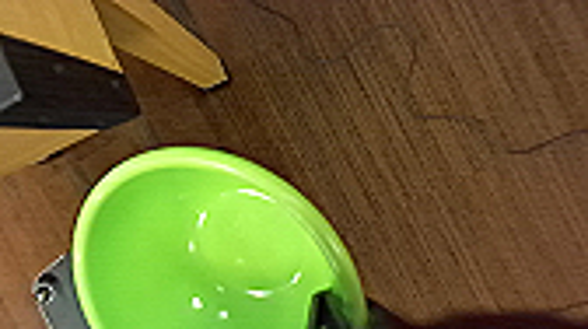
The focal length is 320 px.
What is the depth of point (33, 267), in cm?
114.5
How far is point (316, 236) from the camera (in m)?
0.15
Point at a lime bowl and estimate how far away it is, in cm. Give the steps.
Location: (211, 250)
Edges: (75, 238), (341, 238)
Span in pixels = 341 - 75 = 266 px
Real span ~ 13.3 cm
Depth = focal length * real span / span in pixels = 320 * 13.3 / 266 = 16.0 cm
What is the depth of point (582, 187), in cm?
85.9
